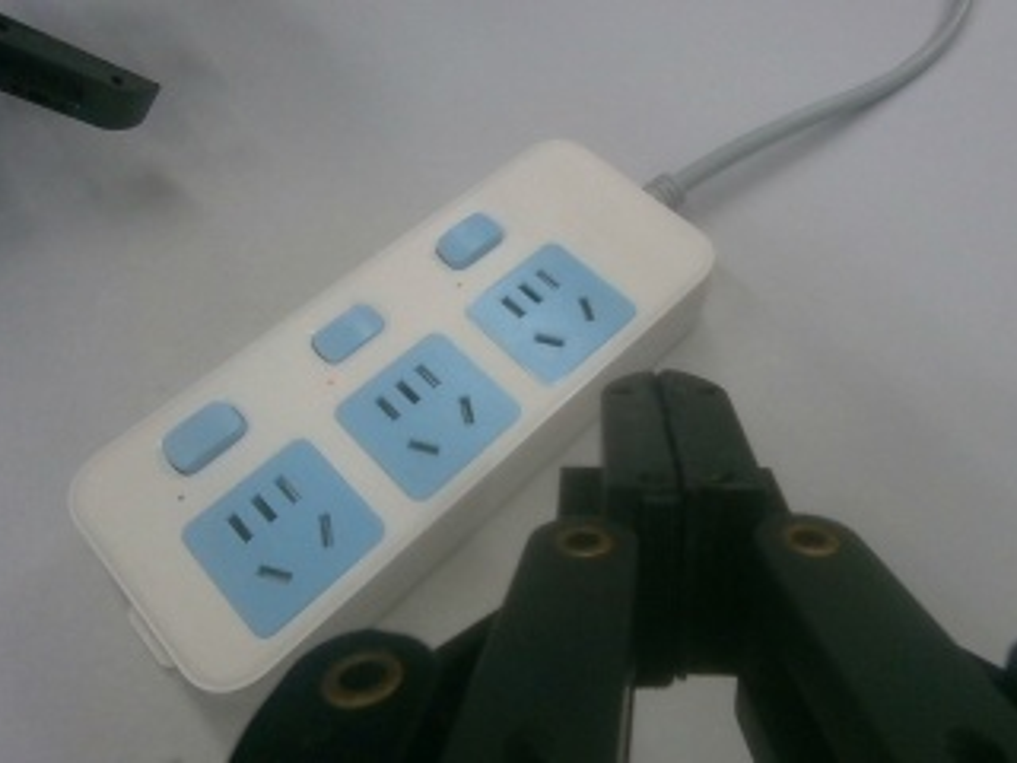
What's the biggest dimension of the white power strip at 297,488?
[A] 30 centimetres [B] 9 centimetres [C] 5 centimetres [D] 17 centimetres
-> [D]
How wide does the white power strip at 297,488 measure?
[A] 19 centimetres [B] 7 centimetres [C] 12 centimetres [D] 32 centimetres
-> [B]
Camera distance of the white power strip at 297,488?
[A] 9 centimetres [B] 16 centimetres
-> [B]
